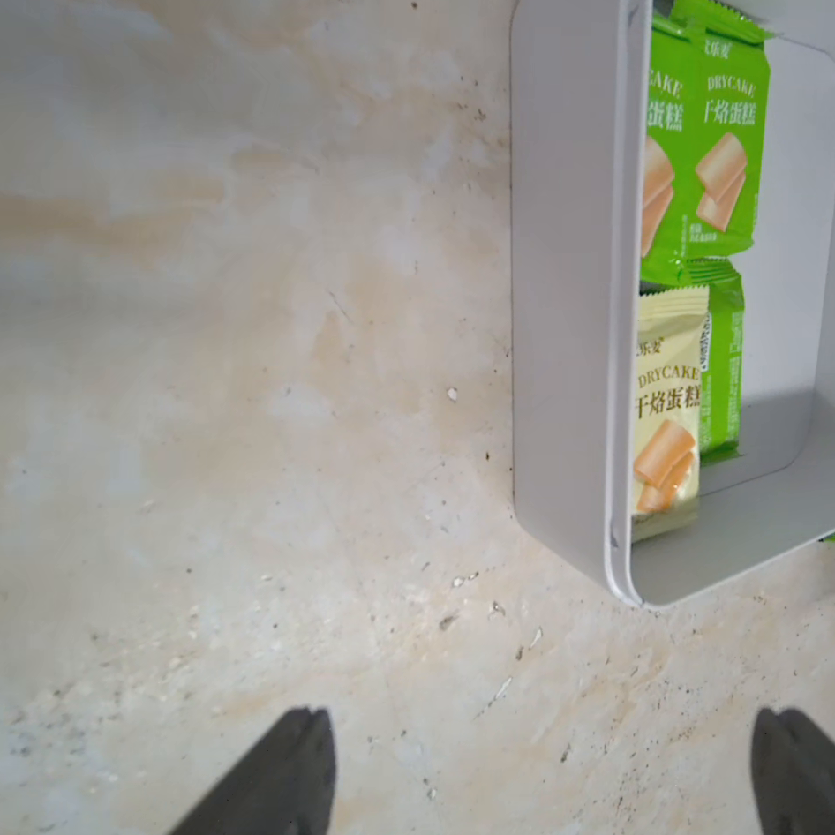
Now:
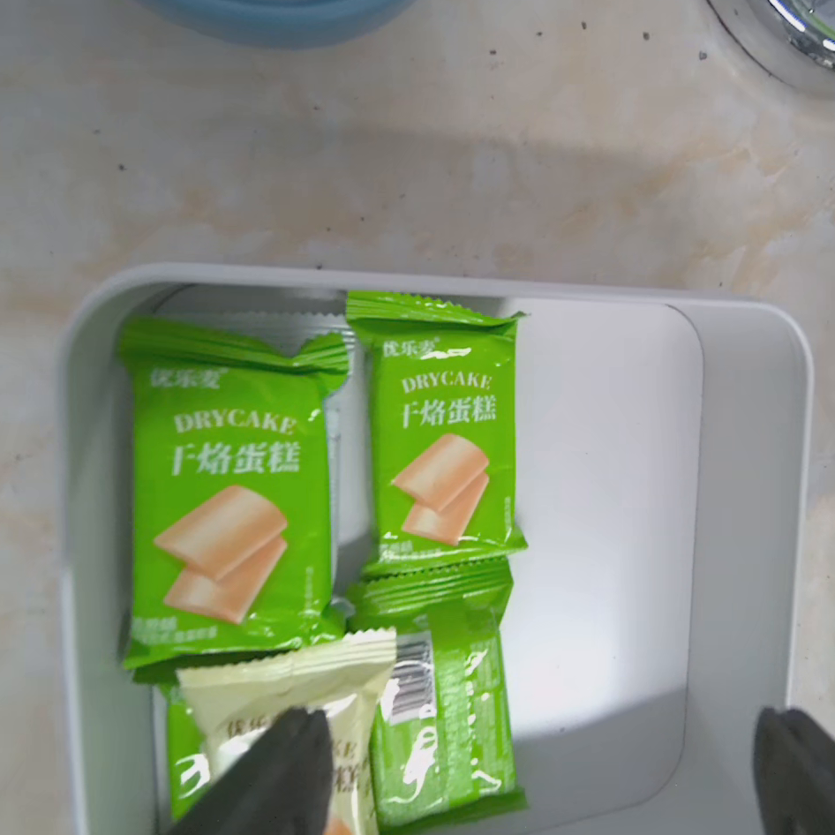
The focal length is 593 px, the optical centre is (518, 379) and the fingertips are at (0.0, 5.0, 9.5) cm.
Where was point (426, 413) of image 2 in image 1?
[717, 111]
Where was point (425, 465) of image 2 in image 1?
[713, 158]
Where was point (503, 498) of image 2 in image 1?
[753, 195]
